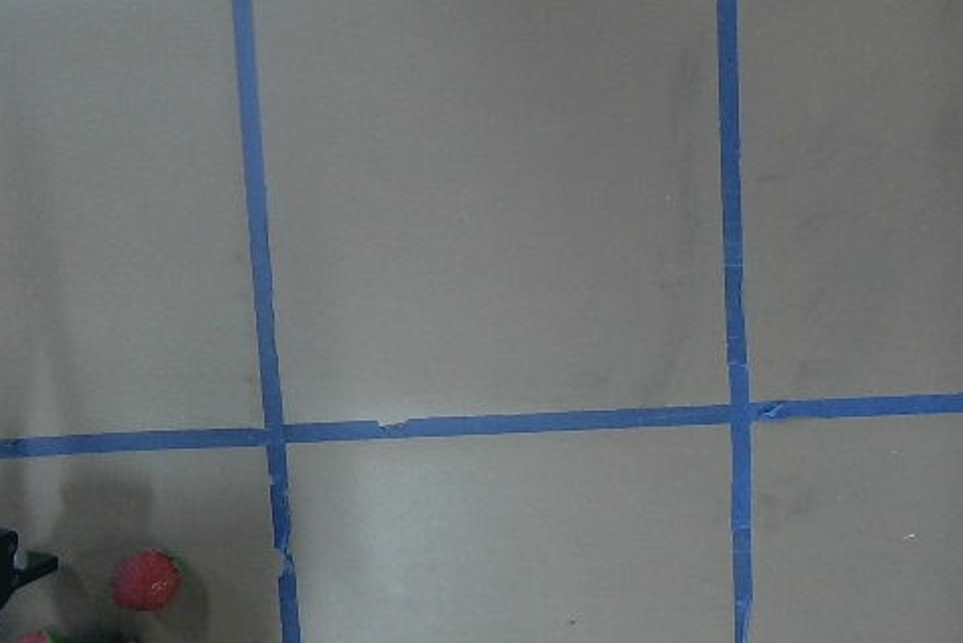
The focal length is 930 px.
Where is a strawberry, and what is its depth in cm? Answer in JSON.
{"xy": [147, 575], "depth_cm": 46.4}
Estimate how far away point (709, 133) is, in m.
0.470
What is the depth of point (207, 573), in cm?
49.3
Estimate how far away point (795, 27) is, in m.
0.464
